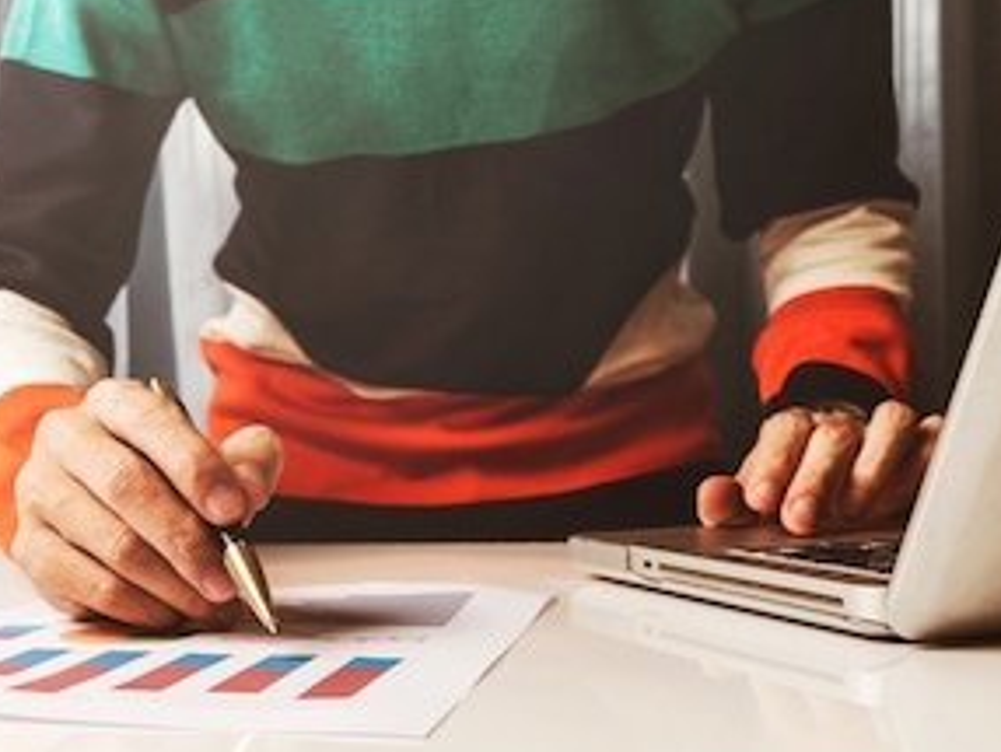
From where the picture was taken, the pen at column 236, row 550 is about 803 mm away.
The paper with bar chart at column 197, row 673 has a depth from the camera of 725 mm.
